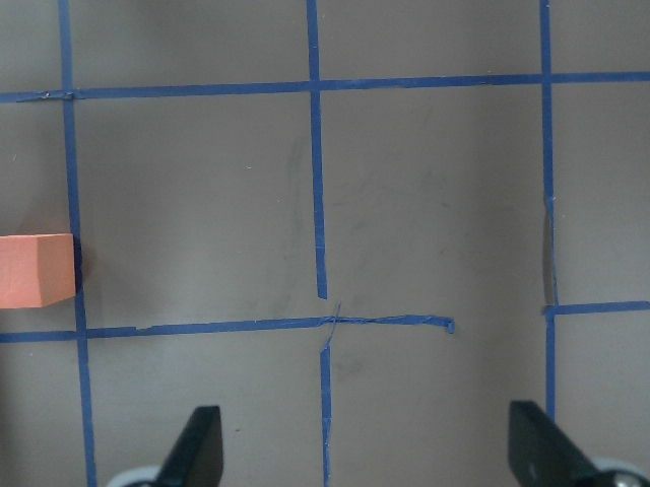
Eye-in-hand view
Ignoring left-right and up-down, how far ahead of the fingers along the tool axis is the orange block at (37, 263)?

9.8 in more.

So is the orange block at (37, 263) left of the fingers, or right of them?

left

